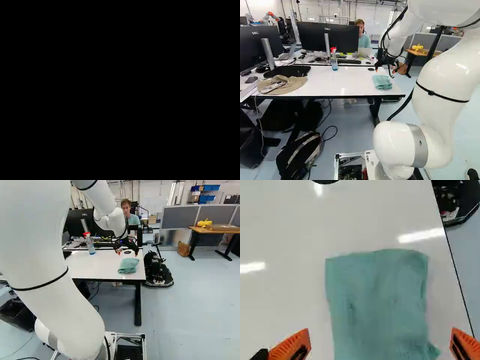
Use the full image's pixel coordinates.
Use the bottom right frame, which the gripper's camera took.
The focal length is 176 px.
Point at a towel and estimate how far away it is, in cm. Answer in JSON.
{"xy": [378, 324], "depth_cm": 27.4}
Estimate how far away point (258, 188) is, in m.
0.34
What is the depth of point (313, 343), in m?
0.30
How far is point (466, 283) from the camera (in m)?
1.08
